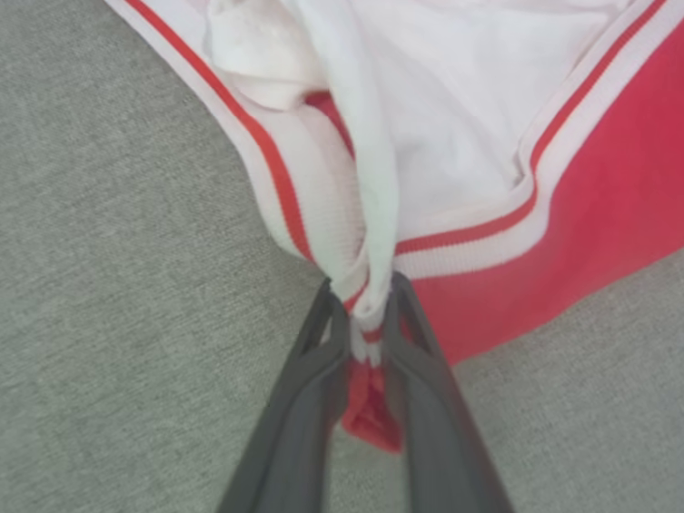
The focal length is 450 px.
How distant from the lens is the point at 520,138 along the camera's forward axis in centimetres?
12.8

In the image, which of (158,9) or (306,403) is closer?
(306,403)

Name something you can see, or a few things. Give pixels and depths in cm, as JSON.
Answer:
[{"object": "garment", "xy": [621, 124], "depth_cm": 13.1}]

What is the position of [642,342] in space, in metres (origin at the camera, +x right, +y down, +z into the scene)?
(0.103, 0.030, 0.141)

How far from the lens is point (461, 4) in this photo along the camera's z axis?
0.424 ft

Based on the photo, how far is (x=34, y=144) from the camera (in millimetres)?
144

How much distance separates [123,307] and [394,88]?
10.2 cm

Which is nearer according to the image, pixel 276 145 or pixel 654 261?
pixel 276 145

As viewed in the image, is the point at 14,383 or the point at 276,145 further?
the point at 14,383

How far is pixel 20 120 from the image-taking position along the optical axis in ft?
0.47

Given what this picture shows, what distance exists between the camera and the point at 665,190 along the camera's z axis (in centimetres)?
13.4

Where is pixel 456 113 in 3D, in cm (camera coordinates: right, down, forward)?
(3.1, -3.9, 11.7)

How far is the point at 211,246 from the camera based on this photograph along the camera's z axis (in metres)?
0.14

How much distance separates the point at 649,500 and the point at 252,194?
0.17 meters

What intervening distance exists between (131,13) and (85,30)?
0.052 feet

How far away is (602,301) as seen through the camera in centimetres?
14.1

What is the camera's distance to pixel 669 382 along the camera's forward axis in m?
0.14
